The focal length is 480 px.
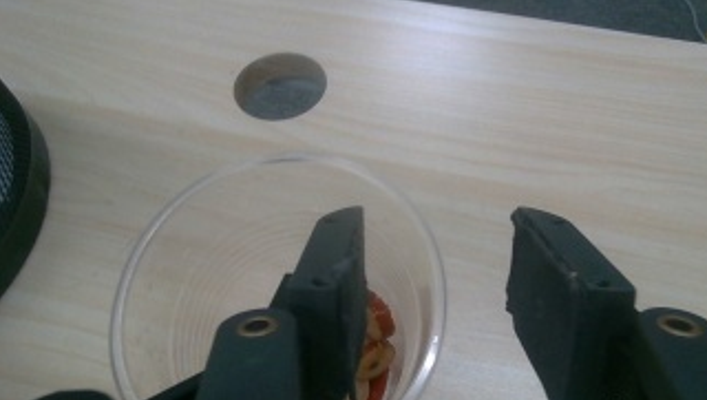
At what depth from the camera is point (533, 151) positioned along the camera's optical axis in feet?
0.752

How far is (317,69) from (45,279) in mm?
163

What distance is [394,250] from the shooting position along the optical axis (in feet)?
0.687

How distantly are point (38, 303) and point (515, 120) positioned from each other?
0.761 feet

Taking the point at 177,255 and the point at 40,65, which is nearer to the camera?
the point at 177,255

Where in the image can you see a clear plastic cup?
[175, 246]

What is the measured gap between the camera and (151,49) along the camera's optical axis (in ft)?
0.933

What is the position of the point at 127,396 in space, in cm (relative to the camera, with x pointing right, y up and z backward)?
(-8.5, -7.5, -18.8)

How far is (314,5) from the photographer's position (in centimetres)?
29.5

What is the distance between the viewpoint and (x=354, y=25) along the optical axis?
284 millimetres

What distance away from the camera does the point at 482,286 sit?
19.7 centimetres

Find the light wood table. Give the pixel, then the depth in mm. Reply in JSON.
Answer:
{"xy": [546, 89], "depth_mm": 248}

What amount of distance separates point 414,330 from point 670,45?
0.219m

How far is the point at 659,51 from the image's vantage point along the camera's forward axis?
0.839ft

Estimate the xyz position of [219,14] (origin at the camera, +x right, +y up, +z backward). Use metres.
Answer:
(-0.079, 0.110, -0.296)

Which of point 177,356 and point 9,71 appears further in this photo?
point 9,71

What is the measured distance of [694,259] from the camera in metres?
0.195

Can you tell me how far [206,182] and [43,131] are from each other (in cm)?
9.5

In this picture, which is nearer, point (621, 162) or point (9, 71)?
point (621, 162)
